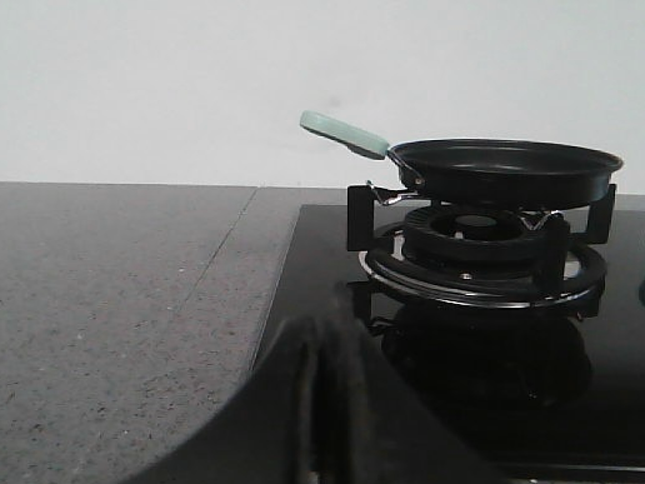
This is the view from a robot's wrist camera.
What distance is the spot at pixel (34, 455) from the camera at (inches)? Answer in a sentence. -> In this image, the depth of the spot at pixel (34, 455) is roughly 10.5 inches.
Which has the larger depth value, the spot at pixel (121, 342) or the spot at pixel (398, 410)? Answer in a sentence. -> Comparing the spot at pixel (121, 342) with the spot at pixel (398, 410), the object at greater depth is the spot at pixel (121, 342).
Does the spot at pixel (598, 268) or the spot at pixel (85, 128) sit farther from the camera? Answer in a sentence. -> Measured from the camera, the farther of the spot at pixel (598, 268) and the spot at pixel (85, 128) is the spot at pixel (85, 128).
Depth to the spot at pixel (540, 432), please. Use inches. Answer in a sentence. -> The distance between the lens and the spot at pixel (540, 432) is 11.0 inches.
How far do you reckon the spot at pixel (34, 455) is from the spot at pixel (121, 342) (inches)? Answer in a sentence. -> Between the spot at pixel (34, 455) and the spot at pixel (121, 342), the distance is 4.0 inches.
